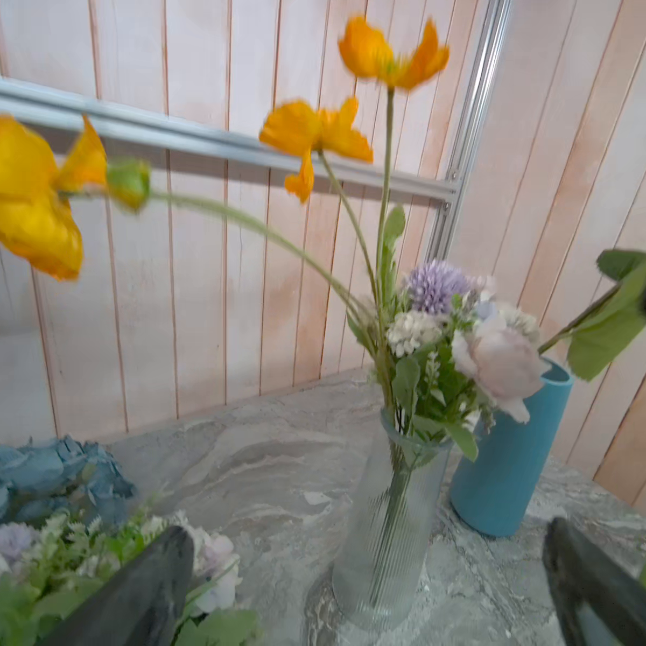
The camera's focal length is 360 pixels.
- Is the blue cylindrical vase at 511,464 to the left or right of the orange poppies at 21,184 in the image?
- right
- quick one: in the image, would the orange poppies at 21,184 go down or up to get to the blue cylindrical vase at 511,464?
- down
